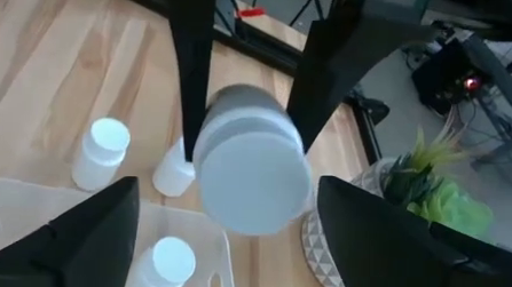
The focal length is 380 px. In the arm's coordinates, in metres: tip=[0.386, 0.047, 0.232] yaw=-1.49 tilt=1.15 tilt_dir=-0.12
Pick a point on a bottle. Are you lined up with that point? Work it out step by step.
Bottle: pixel (163, 270)
Where the gripper would land if lowered vertically: (219, 217)
Gap right in the image ≈ 0.035 m, ignoring height (the point only appears left of the landing spot because of the viewpoint)
Gap up in the image ≈ 0.050 m, ignoring height (the point only appears below the landing spot because of the viewpoint)
Image right, in the arm's axes = (cos(yaw), sin(yaw)) = (cos(-1.49), sin(-1.49)) = (0.081, -0.997)
Image up, in the arm's axes = (-sin(yaw), cos(yaw)) = (0.997, 0.081)
Move = gap right × image right + gap up × image up = 0.035 × (0.081, -0.997) + 0.050 × (0.997, 0.081) = (0.053, -0.031) m
Target = tip + move = (0.386, 0.047) + (0.053, -0.031) = (0.439, 0.016) m
Length of the move = √(0.053² + (-0.031)²) = 0.061 m
Lined up (within 0.02 m)? 0.061 ≥ 0.02, so no
